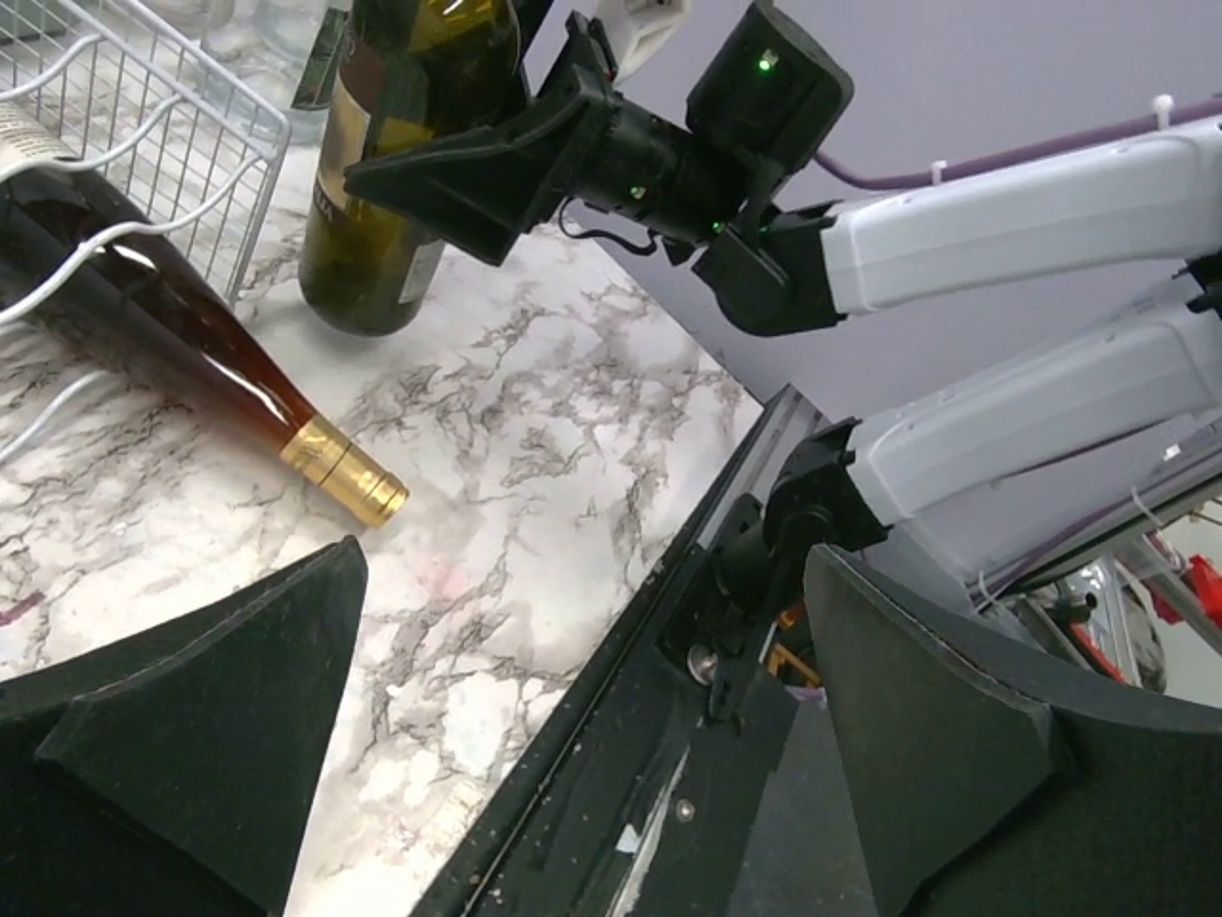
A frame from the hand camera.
> What length does the gold cap @ [319, 453] have? Tell me briefly.
Roughly 0.061 metres at its longest.
> will need to grip the gold cap @ [319, 453], how wide is it
Answer in a sentence.
I'd say 0.027 metres.
> Of the wine bottle @ [426, 65] and the gold cap @ [319, 453], which one is farther from the camera? Answer in a sentence.
The gold cap is further.
